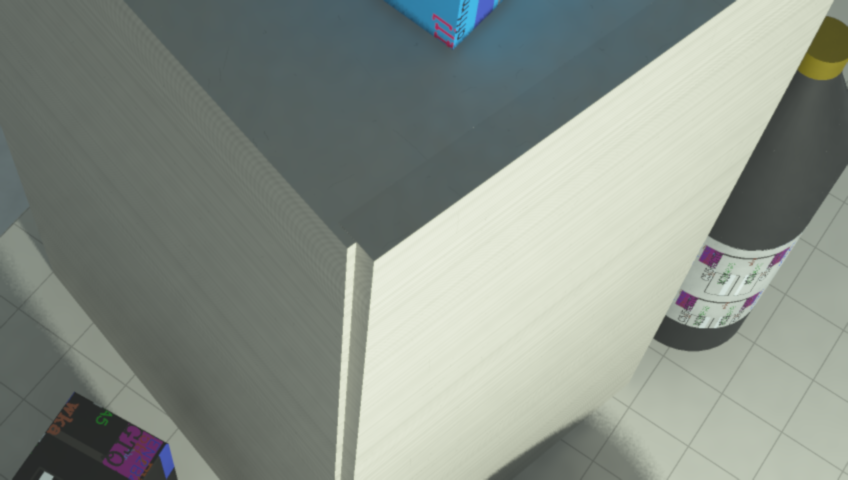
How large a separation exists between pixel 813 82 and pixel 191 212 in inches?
13.83

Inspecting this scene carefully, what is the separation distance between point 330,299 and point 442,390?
0.149 metres

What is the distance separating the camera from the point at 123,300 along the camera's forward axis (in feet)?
2.718

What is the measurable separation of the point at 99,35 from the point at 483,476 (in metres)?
0.422

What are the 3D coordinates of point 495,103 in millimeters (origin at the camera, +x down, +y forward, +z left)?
(-46, 479, -24)

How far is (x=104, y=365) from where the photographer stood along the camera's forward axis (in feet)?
3.147

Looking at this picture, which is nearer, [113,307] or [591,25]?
[591,25]

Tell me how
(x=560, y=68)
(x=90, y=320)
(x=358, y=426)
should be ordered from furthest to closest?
(x=90, y=320) > (x=358, y=426) > (x=560, y=68)

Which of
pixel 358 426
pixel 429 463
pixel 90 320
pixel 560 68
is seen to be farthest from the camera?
pixel 90 320

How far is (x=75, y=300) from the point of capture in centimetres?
97.9

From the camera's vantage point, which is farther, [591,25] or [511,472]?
[511,472]

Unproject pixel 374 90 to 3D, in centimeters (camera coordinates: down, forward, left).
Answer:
(-5.0, 47.8, 1.7)

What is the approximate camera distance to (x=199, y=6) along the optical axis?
489 millimetres

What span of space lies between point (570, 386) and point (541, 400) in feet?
0.118

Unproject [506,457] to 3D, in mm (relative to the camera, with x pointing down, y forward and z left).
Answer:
(132, 868, -50)

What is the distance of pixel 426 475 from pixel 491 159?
314 millimetres

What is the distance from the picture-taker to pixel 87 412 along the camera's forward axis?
0.781 m

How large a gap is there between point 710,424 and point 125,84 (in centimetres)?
55.6

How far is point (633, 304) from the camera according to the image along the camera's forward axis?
30.97 inches

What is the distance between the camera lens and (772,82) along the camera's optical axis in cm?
63.1

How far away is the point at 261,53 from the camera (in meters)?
0.482

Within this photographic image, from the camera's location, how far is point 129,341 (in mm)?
897

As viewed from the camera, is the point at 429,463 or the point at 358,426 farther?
the point at 429,463
